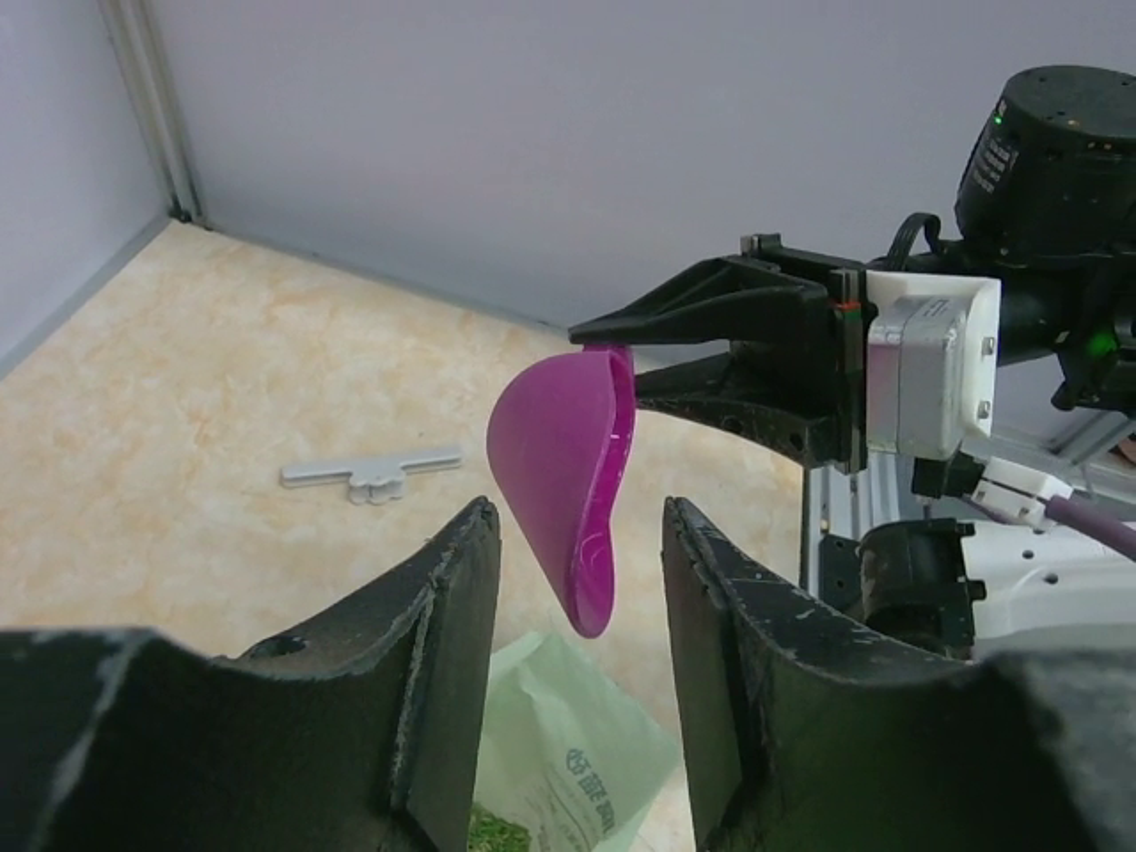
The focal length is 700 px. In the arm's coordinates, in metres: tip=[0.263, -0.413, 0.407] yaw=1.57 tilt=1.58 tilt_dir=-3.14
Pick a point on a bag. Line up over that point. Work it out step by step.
Bag: pixel (574, 758)
Going straight down, the gripper lands at: (567, 573)
Gap right in the picture ~ 0.024 m
Gap up in the picture ~ 0.006 m, ignoring height (the point only appears below the landing spot because of the viewpoint)
Picture right, in the arm's axes = (cos(yaw), sin(yaw)) = (cos(1.57), sin(1.57)) = (0.001, 1.000)
Picture up, in the arm's axes = (-sin(yaw), cos(yaw)) = (-1.000, 0.001)
Move = gap right * picture right + gap up * picture up = 0.024 * (0.001, 1.000) + 0.006 * (-1.000, 0.001) = (-0.006, 0.024) m
New position = tip + move = (0.263, -0.413) + (-0.006, 0.024) = (0.257, -0.389) m
Length of the move = sqrt((-0.006)**2 + 0.024**2) = 0.025 m
Lined up to begin with (within 0.02 m)? 0.025 >= 0.02, so no
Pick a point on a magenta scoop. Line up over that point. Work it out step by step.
Magenta scoop: pixel (561, 421)
Going straight down, the gripper lands at: (567, 573)
Gap right in the picture ~ -0.003 m
Gap up in the picture ~ 0.043 m
Picture right, in the arm's axes = (cos(yaw), sin(yaw)) = (cos(1.57), sin(1.57)) = (0.001, 1.000)
Picture up, in the arm's axes = (-sin(yaw), cos(yaw)) = (-1.000, 0.001)
Move = gap right * picture right + gap up * picture up = -0.003 * (0.001, 1.000) + 0.043 * (-1.000, 0.001) = (-0.043, -0.003) m
New position = tip + move = (0.263, -0.413) + (-0.043, -0.003) = (0.220, -0.416) m
Length of the move = sqrt((-0.043)**2 + (-0.003)**2) = 0.043 m
Lined up to begin with (within 0.02 m)? 0.043 >= 0.02, so no
